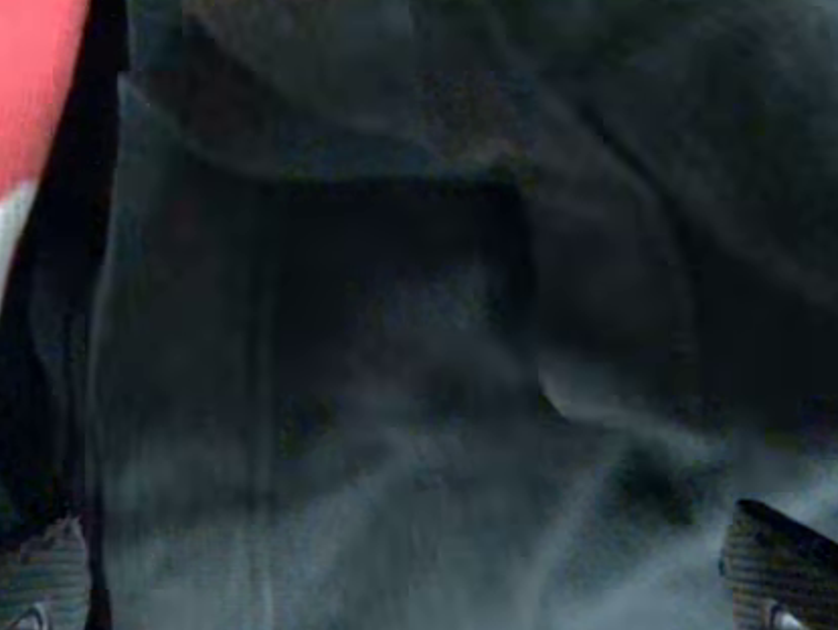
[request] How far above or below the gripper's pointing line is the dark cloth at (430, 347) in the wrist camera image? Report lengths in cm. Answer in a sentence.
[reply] To bring the jaws onto the dark cloth at (430, 347) vertically in the wrist view, the gripper should travel 2.6 cm up.
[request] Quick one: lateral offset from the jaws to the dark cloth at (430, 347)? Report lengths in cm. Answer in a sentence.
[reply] The lateral move that lines the hand up with the dark cloth at (430, 347) is 0.4 cm to the right.
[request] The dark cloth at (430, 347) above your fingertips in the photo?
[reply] Yes.
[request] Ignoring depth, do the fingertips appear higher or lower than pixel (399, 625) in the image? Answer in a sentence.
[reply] In the image, the fingertips appear higher than pixel (399, 625).
